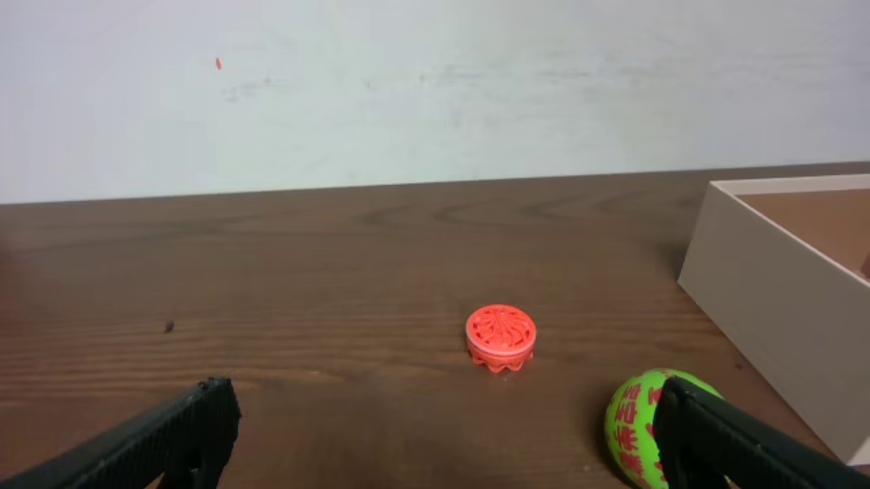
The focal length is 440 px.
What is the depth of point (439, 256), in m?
0.462
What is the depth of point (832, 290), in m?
0.250
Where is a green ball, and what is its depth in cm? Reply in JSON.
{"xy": [632, 405], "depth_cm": 23.2}
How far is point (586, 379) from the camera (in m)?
0.317
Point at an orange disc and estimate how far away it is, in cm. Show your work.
Location: (499, 326)
Edge pixels: (466, 338), (534, 338)
Size in pixels = 534 - 466 = 68 px
Actual size ~ 5.0 cm
Depth = focal length * actual size / size in pixels = 440 * 5.0 / 68 = 32.4 cm
